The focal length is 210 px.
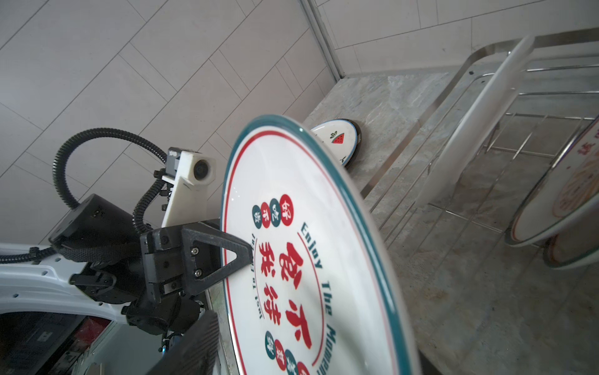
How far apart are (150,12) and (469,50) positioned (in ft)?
2.338

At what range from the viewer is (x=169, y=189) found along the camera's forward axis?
23.6 cm

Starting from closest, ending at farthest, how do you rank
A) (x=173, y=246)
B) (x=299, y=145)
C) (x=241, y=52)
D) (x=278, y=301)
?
(x=299, y=145) → (x=278, y=301) → (x=173, y=246) → (x=241, y=52)

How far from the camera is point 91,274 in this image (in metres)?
0.268

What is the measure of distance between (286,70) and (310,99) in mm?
125

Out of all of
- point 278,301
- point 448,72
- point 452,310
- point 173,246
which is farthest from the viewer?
point 448,72

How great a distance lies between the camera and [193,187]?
0.761ft

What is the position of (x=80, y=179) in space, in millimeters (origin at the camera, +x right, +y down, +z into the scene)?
(-541, -58, 546)

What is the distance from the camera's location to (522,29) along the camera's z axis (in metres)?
0.360

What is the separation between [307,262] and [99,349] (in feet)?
3.070

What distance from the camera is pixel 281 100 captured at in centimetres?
71.3

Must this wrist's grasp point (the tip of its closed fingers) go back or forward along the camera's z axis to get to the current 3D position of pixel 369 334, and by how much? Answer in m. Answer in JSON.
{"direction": "back", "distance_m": 0.026}

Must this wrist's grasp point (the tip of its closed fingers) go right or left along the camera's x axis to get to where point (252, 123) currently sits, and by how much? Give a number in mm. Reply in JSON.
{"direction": "left", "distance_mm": 21}

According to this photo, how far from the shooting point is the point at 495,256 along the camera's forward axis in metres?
0.248

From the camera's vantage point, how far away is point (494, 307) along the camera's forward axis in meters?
0.227

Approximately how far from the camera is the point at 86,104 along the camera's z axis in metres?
0.504

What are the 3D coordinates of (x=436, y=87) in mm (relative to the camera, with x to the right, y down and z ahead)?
(316, -229, 448)

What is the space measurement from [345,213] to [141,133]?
2.219ft

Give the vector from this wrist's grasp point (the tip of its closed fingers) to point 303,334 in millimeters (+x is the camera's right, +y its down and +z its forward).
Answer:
(10, 22, 29)

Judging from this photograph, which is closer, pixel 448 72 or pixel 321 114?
pixel 448 72

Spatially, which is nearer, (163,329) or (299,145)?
(299,145)

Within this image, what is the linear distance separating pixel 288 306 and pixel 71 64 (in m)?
0.686

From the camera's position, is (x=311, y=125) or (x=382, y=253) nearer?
(x=382, y=253)

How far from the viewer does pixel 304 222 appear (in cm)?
11.2

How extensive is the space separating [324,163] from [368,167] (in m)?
0.394

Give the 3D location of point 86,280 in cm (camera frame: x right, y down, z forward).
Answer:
(-25.3, 9.1, 26.4)

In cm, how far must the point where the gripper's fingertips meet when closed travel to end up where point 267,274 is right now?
6.9
